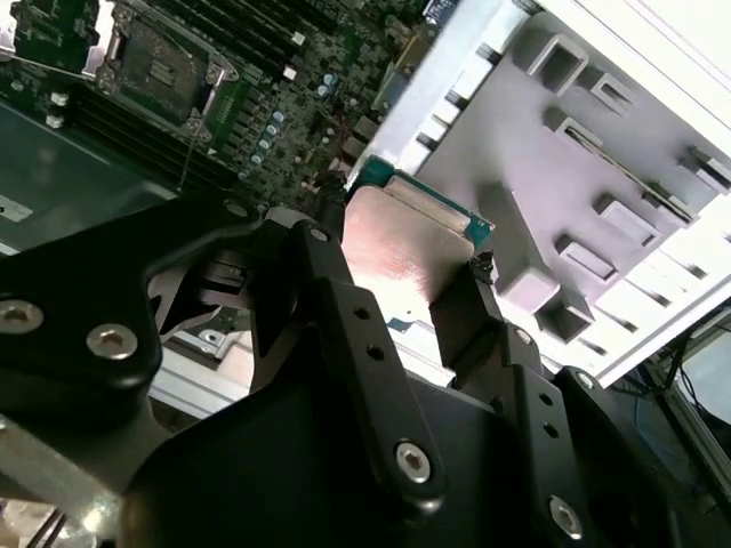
Prompt: Tell me the distance from the viewpoint to the grey plastic tray at (x=595, y=170). Report lengths in centimeters.
Response: 37.3 cm.

Prompt: The cpu at (x=407, y=246) closer than the motherboard at (x=263, y=90)?
Response: Yes.

Prompt: What distance separates the motherboard at (x=263, y=90) from the grey plastic tray at (x=595, y=170)? Report lengths in centimeters.
Response: 27.6 cm.

Prompt: camera to the spot at pixel (x=498, y=344) distance pls
Report lengths in centimeters.
Response: 11.6 cm.

